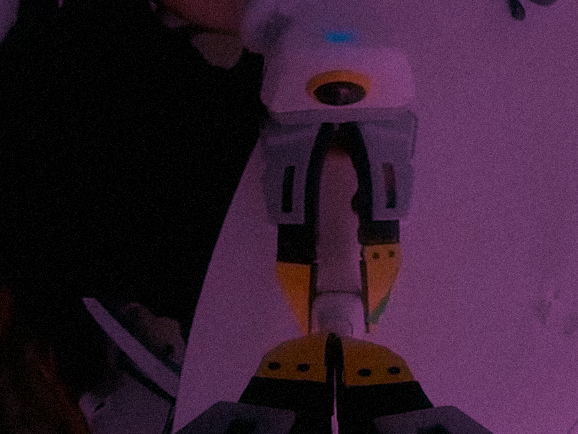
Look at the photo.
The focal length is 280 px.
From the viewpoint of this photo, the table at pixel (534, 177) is 0.199 m away.
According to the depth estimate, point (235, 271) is 0.252 m from the camera.
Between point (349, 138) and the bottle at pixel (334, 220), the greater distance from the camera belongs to the bottle at pixel (334, 220).
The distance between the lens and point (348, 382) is 0.076 m.
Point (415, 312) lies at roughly 0.225 m from the camera.
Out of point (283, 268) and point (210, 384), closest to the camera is point (283, 268).
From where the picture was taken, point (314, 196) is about 0.166 m away.
